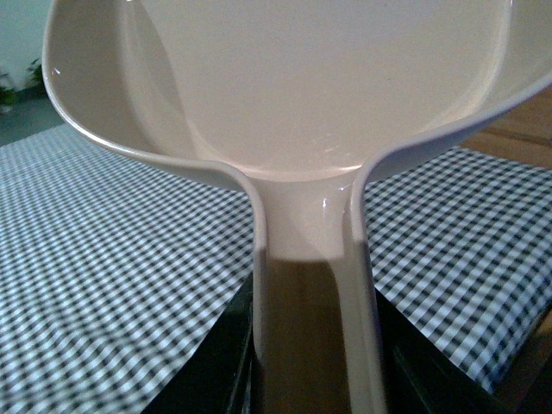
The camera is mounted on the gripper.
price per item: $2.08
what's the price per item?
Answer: the price is $2.08 per item.
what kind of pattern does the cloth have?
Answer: small dark and white checks
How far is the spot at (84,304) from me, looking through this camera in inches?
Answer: 20.1
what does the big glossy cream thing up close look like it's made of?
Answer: smooth, shiny plastic
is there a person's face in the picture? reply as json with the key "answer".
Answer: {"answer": "no"}
